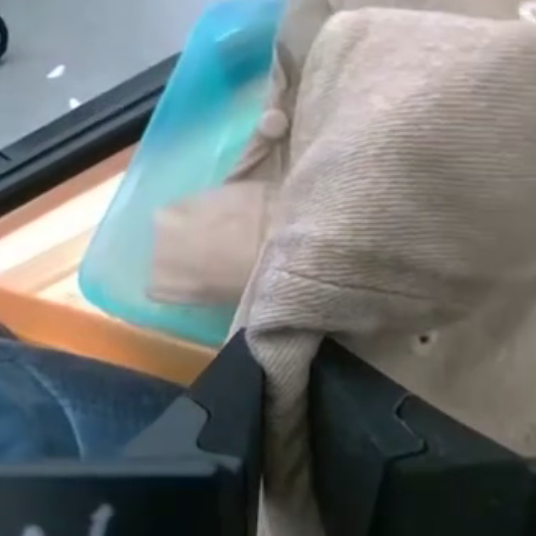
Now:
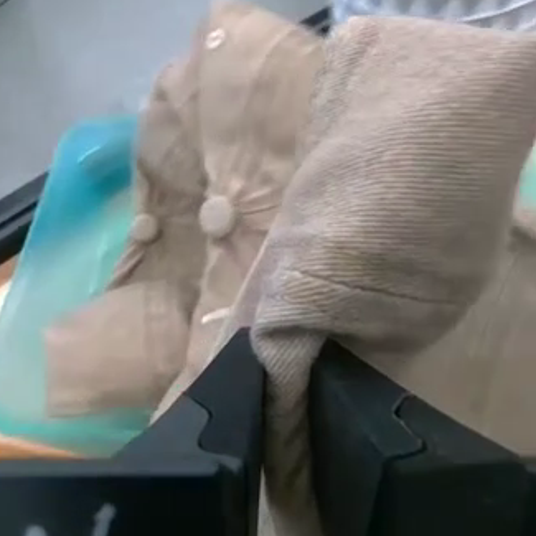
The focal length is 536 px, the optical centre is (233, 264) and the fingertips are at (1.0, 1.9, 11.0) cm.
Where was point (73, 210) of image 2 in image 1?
[200, 96]
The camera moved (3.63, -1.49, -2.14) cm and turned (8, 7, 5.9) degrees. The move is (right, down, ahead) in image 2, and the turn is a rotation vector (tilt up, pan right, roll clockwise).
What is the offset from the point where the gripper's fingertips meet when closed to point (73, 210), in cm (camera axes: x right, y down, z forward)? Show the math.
In image 1: (200, 96)
Lens distortion: small
Corrected for the turn = (200, 96) rotated by (-8, -7, -5.9) degrees = (122, 181)
Parallax in x = 122 − 73 = 49 px
Pixels from centre = 122 − 233 = -111 px
Depth = (focal length × move right − pixels from centre × move ahead) / parallax = (536 × 3.63 − (-111) × (-2.14)) / 49 = (1945.68 − 237.54) / 49 = 1708.14 / 49 = 34.9 cm
Right of the camera = (x − centre x) × depth / focal length = (73 − 233) × 34.9 / 536 = -10.4 cm
Down from the camera = (y − centre y) × depth / focal length = (210 − 264) × 34.9 / 536 = -3.5 cm
From the fingertips = (right, down, depth) − fingertips = (-10.4, -3.5, 34.9) − (1.0, 1.9, 11.0) = (-11.4, -5.4, 23.9) cm
Between the fingers? no
